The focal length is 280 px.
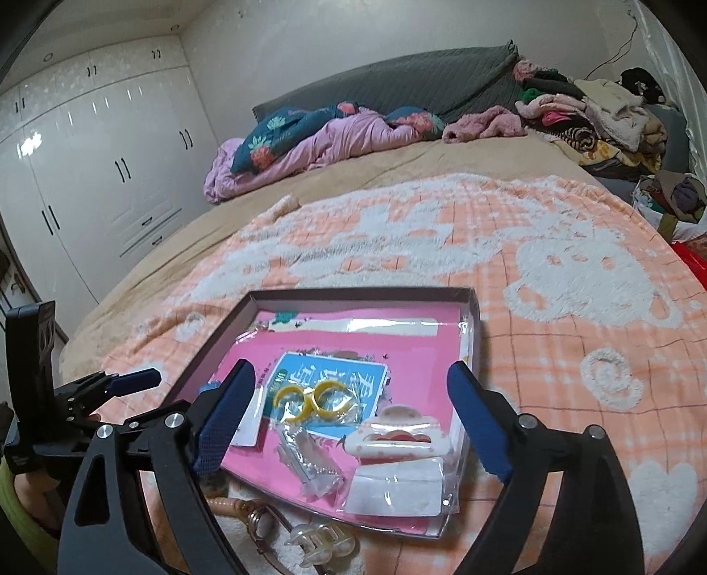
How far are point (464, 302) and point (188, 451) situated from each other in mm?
264

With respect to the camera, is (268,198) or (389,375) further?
(268,198)

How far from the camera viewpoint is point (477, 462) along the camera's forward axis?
155 mm

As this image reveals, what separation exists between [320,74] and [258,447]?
2449mm

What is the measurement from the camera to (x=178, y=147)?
6.637 ft

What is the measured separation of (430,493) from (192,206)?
2.838m

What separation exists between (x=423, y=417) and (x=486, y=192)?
53.2cm

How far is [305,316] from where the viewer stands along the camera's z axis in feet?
1.162

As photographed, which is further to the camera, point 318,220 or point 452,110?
point 452,110

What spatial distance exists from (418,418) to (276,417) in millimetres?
137

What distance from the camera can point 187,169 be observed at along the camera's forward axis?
7.107 feet

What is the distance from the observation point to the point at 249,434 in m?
0.215

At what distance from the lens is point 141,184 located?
172.4 cm

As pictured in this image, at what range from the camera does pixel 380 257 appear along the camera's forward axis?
0.422m

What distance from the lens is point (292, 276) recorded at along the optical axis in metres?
0.454

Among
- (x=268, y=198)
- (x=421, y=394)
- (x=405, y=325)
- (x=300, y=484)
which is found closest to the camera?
(x=300, y=484)

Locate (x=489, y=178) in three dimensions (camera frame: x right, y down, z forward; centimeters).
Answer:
(32.1, -25.8, 55.4)

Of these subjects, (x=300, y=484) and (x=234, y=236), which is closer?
(x=300, y=484)

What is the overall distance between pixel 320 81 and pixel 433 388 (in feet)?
7.655

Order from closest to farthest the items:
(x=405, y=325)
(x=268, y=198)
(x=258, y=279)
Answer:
1. (x=405, y=325)
2. (x=258, y=279)
3. (x=268, y=198)

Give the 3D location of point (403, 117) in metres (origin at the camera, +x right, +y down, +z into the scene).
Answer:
(0.269, -0.908, 1.244)

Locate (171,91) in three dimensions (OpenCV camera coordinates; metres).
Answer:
(-1.834, -1.992, 1.760)

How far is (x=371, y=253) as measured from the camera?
1.447 feet
